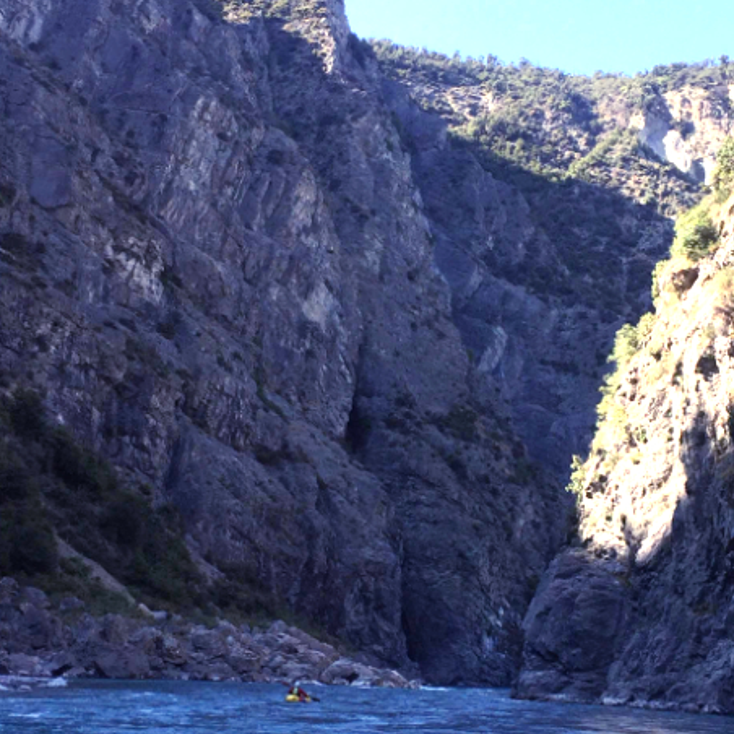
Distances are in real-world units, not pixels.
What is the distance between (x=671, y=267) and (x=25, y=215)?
122 ft

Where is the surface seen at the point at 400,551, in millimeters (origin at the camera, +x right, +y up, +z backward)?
(2392, -13154, -77778)

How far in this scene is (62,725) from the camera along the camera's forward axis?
24596 millimetres

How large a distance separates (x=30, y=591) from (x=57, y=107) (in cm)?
4055

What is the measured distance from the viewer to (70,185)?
68.9 m

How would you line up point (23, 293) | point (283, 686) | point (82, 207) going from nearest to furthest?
point (283, 686), point (23, 293), point (82, 207)

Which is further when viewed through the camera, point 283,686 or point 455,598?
point 455,598

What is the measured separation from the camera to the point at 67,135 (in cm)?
7284

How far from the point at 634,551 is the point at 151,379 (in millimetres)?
29256

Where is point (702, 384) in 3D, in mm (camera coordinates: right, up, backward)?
(14947, -764, -47797)

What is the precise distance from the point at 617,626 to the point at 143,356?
31.9 m

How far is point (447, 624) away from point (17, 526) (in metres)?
37.3

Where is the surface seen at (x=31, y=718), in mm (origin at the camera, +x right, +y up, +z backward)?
(-7643, -8014, -25287)

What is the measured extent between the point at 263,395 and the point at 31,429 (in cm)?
2286

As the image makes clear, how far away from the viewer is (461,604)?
76.9 metres

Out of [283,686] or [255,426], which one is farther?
[255,426]

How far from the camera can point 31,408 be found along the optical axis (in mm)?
55787

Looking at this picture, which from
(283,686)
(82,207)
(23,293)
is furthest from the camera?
(82,207)

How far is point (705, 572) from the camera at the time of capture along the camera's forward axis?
1699 inches

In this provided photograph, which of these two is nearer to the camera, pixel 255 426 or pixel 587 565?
pixel 587 565

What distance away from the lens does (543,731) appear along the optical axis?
3109 centimetres

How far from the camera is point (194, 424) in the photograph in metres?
67.7

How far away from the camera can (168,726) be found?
85.4 feet
